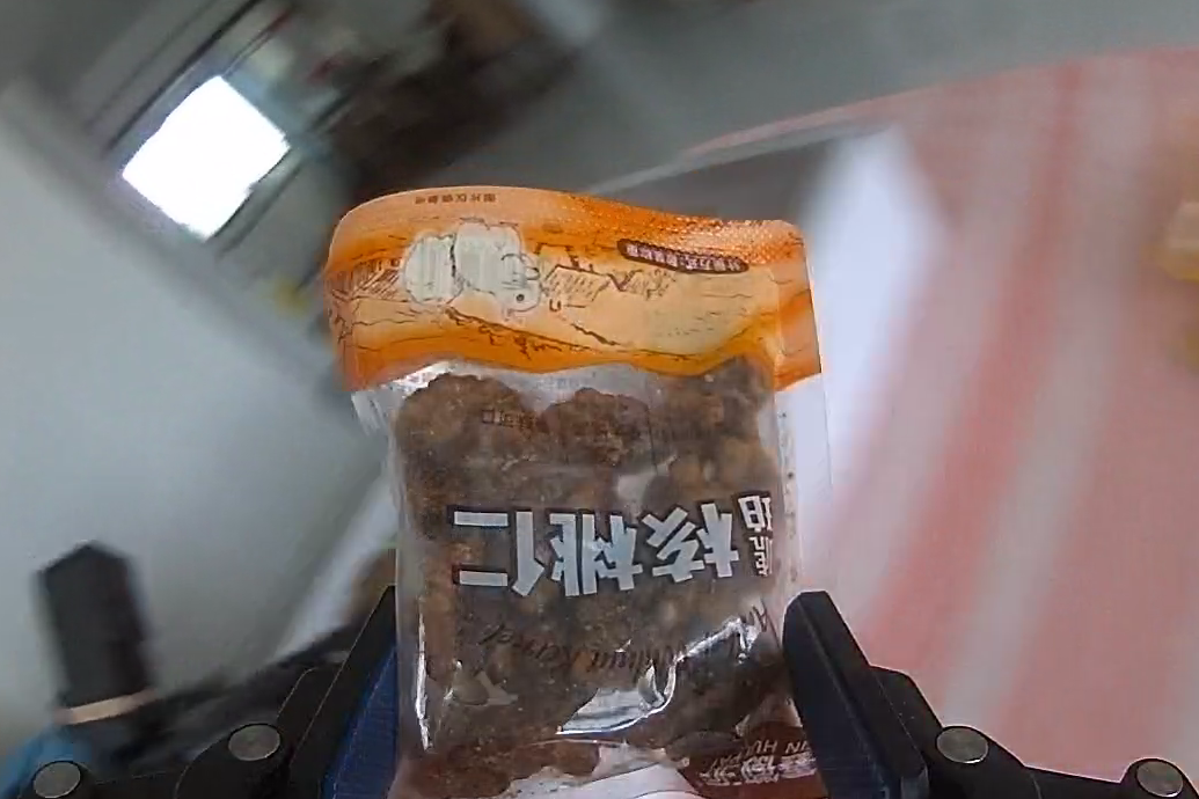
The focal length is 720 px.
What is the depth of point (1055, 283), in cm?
33.5
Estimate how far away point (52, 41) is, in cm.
287.2
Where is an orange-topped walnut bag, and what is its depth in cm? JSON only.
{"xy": [575, 374], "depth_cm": 10.6}
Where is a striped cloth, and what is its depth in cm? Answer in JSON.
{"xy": [1116, 557], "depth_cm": 23.7}
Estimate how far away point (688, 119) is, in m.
2.43
